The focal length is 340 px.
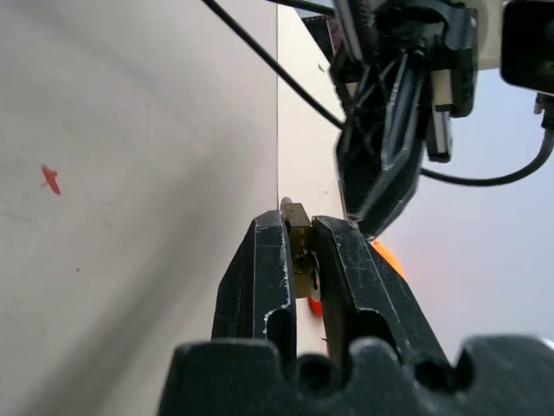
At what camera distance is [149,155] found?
0.217 meters

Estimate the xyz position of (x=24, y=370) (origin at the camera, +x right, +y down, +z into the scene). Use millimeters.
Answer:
(-93, 61, 127)

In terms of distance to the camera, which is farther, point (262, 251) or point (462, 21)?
point (462, 21)

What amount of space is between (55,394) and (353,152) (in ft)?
0.485

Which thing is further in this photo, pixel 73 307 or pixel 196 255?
pixel 196 255

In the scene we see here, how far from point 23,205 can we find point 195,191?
4.56 inches

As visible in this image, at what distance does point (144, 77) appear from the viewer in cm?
23.2

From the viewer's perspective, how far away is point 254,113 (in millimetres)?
367

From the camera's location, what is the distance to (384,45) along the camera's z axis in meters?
0.136

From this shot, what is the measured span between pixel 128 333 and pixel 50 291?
4.4 centimetres

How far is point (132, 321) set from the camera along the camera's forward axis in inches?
6.82

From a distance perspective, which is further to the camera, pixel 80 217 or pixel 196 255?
pixel 196 255

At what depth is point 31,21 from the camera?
0.554 ft

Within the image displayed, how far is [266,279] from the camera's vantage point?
0.217 feet

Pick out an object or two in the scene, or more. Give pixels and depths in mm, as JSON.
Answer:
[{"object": "brass padlock", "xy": [300, 235], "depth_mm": 95}]

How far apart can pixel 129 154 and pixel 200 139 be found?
76 mm

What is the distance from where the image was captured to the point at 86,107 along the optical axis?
0.609ft

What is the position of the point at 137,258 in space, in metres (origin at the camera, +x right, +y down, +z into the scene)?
(-0.074, 0.028, 0.187)
